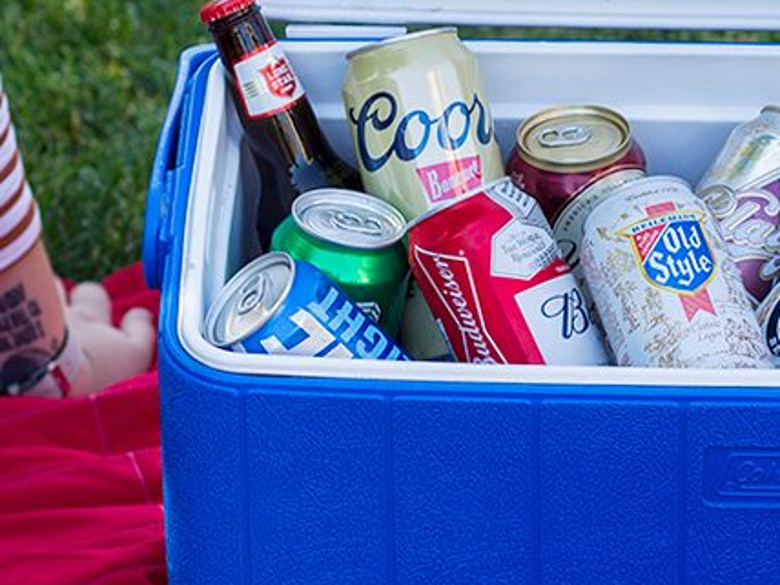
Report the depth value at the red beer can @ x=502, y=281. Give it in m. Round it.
1.4m.

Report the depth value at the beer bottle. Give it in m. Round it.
1.5m.

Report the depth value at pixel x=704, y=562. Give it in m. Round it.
1.3m.

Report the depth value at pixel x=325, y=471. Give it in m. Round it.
1.3m.

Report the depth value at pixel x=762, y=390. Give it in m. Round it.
1.3m.

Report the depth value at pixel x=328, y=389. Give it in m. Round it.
1.3m.

